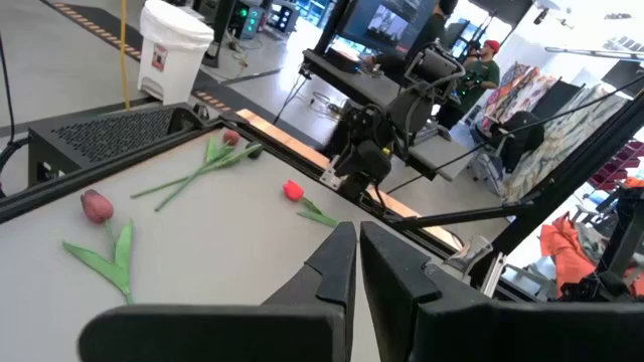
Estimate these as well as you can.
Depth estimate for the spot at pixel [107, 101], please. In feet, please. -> 7.0
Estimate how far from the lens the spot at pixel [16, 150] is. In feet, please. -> 3.6
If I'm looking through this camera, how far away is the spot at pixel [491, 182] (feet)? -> 14.0
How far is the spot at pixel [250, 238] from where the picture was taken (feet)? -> 1.8
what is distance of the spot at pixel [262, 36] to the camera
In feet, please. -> 16.7
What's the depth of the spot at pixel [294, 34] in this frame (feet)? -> 18.3
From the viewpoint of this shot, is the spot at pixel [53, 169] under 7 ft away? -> Yes
